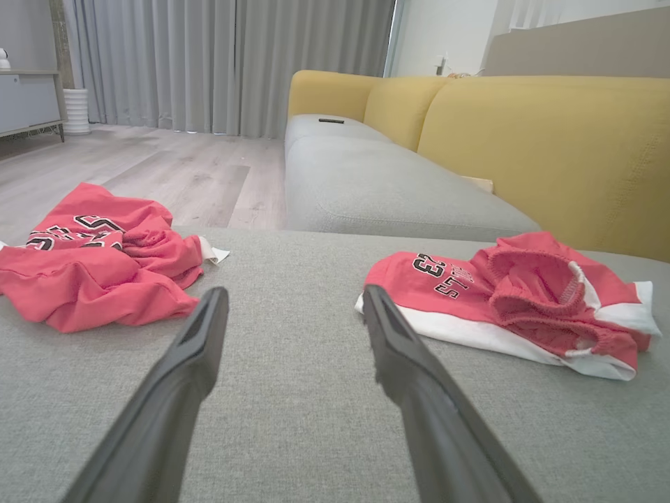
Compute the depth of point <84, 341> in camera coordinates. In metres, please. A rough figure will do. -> 0.25m, roughly.
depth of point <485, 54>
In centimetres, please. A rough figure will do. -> Its depth is about 187cm.
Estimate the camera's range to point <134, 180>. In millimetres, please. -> Roughly 1824mm from the viewpoint.
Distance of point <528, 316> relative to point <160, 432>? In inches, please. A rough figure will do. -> Just about 12in.
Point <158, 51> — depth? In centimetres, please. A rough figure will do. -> It's roughly 326cm from the lens.
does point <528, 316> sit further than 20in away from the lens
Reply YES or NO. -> NO
